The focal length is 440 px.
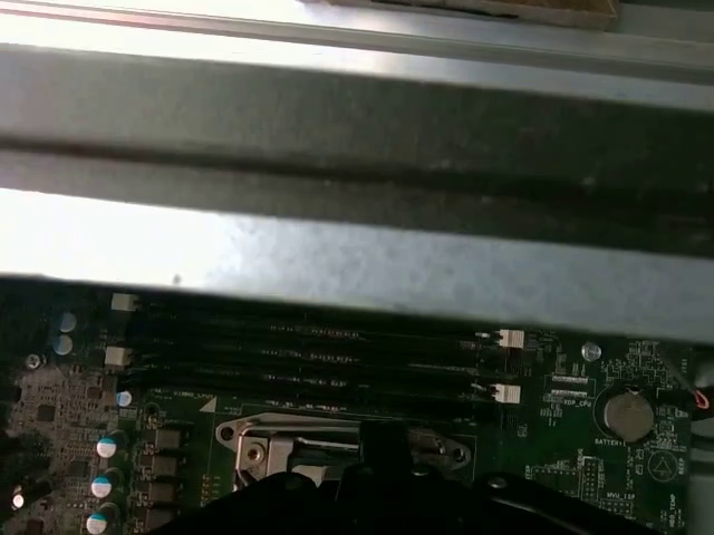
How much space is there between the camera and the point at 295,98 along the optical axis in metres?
0.035

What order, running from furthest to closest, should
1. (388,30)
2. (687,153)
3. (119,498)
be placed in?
(388,30) → (119,498) → (687,153)

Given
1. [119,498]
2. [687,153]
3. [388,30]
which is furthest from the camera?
[388,30]

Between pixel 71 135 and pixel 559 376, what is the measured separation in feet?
0.623

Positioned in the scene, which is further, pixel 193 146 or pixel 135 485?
pixel 135 485

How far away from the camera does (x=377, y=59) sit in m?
0.217

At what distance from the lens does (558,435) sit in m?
0.180

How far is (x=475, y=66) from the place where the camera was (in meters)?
0.217

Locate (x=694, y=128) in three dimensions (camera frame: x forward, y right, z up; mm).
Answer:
(34, 26, 11)

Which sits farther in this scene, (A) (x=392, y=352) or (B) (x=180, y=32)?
(B) (x=180, y=32)

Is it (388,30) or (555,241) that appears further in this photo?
(388,30)

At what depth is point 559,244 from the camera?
0.035 meters

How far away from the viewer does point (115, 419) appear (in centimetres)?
17.8

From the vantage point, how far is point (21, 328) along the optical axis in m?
0.180

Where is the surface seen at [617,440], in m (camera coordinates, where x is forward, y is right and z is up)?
(0.180, 0.108, -0.069)

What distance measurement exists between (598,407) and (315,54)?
206 mm

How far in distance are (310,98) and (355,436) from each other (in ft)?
0.535

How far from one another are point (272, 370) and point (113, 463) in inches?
2.90

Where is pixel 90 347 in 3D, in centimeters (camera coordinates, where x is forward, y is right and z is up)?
(18.0, -10.8, -3.1)

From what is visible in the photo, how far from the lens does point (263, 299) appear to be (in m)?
0.035

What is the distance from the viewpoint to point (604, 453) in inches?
7.08

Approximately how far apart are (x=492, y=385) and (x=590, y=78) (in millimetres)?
159

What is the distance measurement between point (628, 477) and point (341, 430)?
0.119 meters
